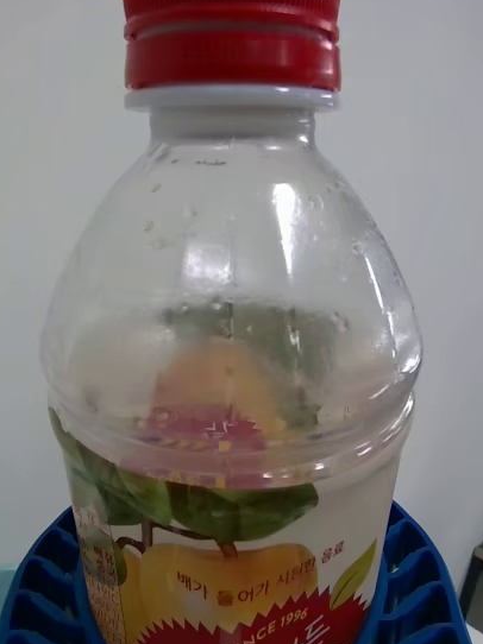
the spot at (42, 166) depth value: 31 centimetres.
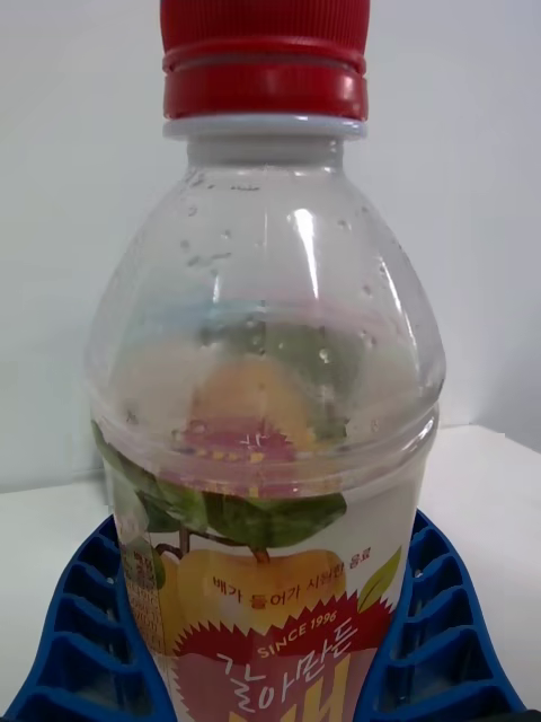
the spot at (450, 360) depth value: 83 centimetres.
